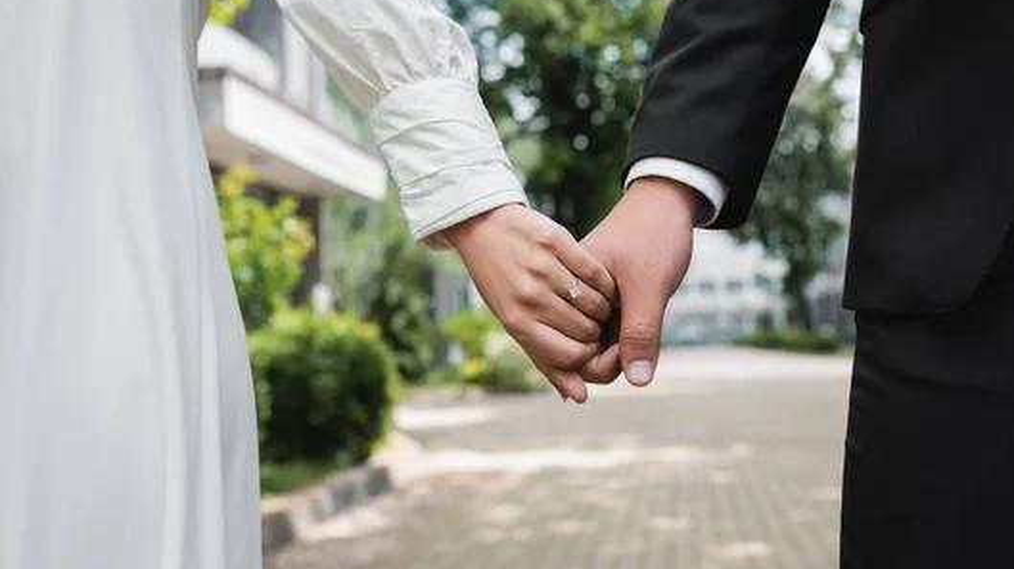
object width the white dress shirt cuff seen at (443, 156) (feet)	0.3
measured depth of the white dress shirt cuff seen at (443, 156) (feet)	4.7
